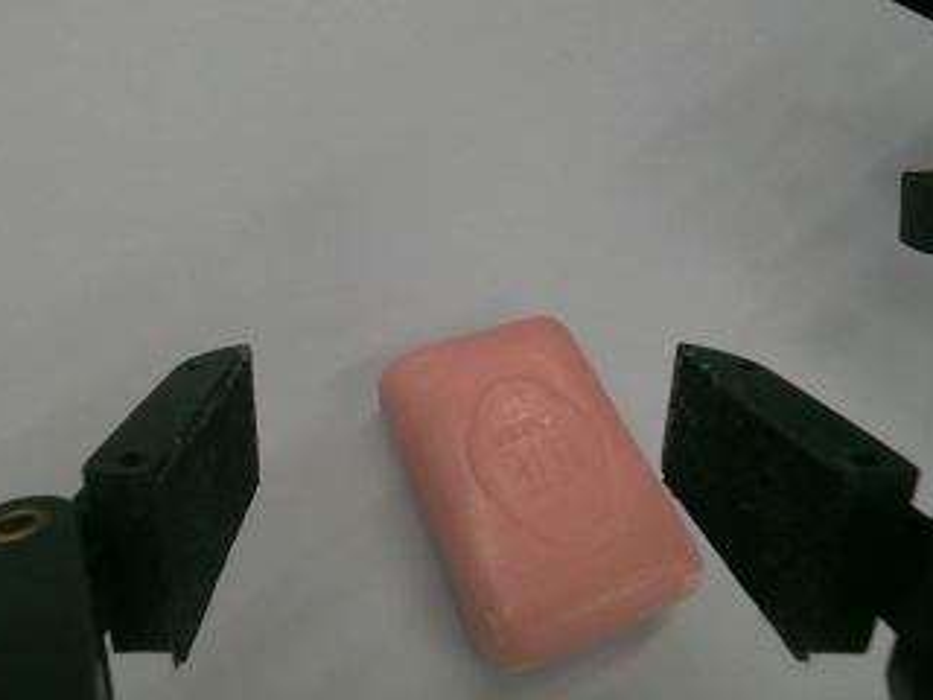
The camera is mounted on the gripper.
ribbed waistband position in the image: Can't see any ribbed waistband
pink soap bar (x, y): (x=540, y=488)
